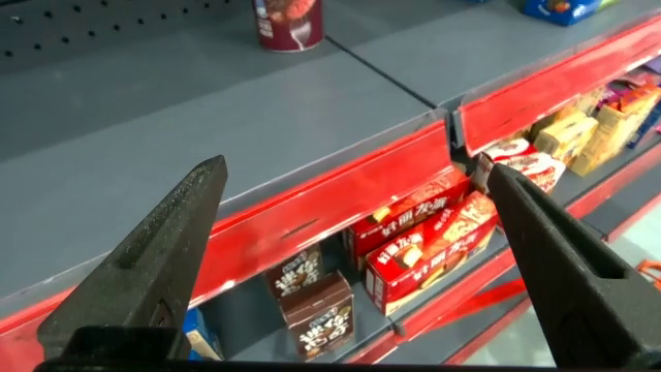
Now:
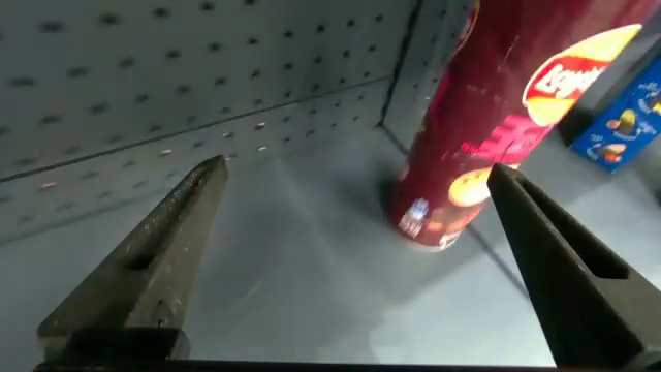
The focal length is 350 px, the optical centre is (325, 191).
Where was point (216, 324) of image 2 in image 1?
[94, 104]
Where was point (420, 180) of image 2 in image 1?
out of view
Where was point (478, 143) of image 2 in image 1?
out of view
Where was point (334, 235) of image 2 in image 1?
[204, 56]
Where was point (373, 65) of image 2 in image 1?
out of view
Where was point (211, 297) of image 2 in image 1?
[95, 93]
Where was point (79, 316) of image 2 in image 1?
on the gripper
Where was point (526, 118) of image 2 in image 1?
out of view
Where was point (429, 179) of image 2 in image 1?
out of view
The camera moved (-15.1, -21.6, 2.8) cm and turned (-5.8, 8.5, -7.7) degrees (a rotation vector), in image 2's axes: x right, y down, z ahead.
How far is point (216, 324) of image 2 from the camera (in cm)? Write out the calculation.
In image 1: (94, 104)
Lens distortion: small
Without the rotation = (94, 104) rotated by (5.8, -8.5, 7.7) degrees = (19, 13)
Shift in y = 13 − 324 = -311 px
Pixels from centre = 13 − 191 = -178 px
Depth = (focal length × move down − pixels from centre × move ahead) / shift = (350 × (-21.6) − (-178) × 2.8) / (-311) = (-7560 − (-498.4)) / (-311) = -7061.6 / (-311) = 22.7 cm
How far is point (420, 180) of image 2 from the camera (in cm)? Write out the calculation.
In image 1: out of view, so can't triangulate
Depth ≈ 24.5 cm
